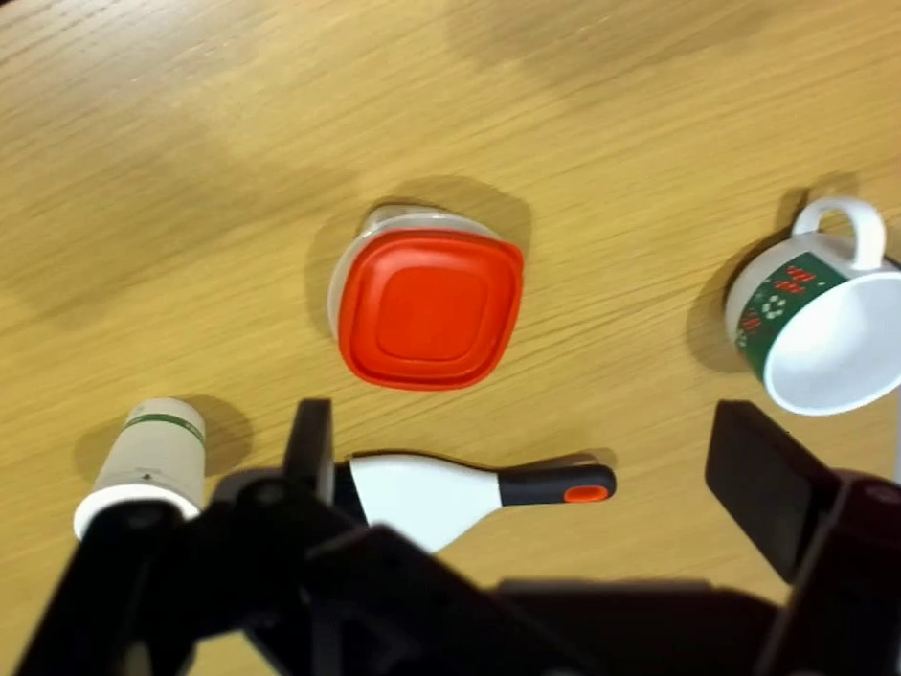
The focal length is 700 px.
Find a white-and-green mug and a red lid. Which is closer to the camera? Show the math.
White-and-green mug: at (834, 317), depth ≈ 52.3 cm
Red lid: at (434, 279), depth ≈ 44.7 cm
Compare the depths: 44.7 < 52.3
Closer: red lid
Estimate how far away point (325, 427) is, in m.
0.140
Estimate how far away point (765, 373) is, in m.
0.504
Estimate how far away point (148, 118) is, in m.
0.429
